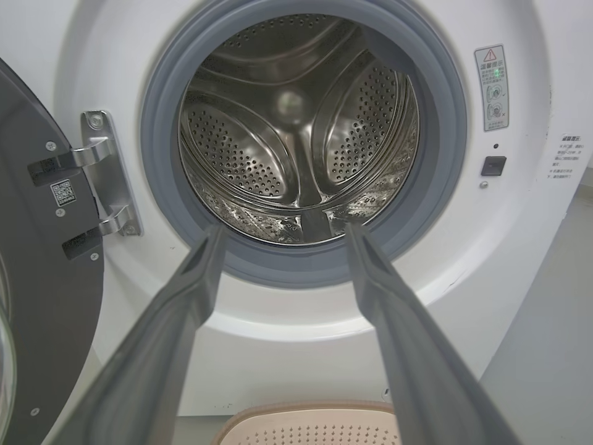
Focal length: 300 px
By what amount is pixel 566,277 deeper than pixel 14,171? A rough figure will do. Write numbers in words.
Sixty-four centimetres

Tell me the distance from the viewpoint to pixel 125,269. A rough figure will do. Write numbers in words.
Thirty-seven centimetres

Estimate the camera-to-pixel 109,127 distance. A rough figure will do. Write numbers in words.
Twenty-nine centimetres

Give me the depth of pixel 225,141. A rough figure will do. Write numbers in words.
Seventy centimetres

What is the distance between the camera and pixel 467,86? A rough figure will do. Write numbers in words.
Twenty-nine centimetres

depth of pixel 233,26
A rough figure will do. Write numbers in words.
Twenty-six centimetres

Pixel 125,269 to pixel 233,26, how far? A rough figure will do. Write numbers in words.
Thirty centimetres

